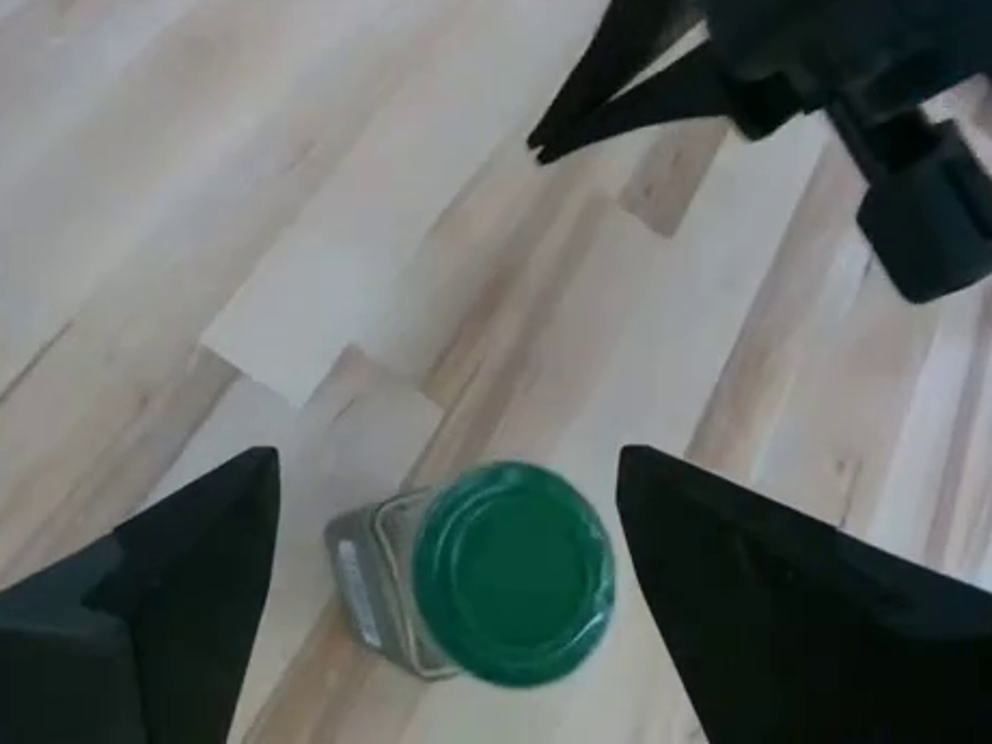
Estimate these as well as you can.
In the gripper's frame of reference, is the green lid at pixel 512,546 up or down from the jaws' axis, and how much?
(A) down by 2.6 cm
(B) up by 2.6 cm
(A)
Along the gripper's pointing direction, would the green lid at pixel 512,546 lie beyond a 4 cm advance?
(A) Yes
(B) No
(B)
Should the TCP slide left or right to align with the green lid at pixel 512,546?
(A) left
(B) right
(B)
